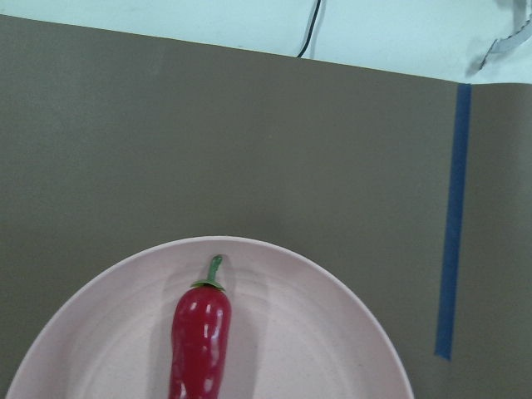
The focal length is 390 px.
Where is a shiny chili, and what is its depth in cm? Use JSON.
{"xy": [202, 316], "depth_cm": 21.4}
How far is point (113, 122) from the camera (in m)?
0.29
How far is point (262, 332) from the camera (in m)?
0.24
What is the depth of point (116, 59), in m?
0.30
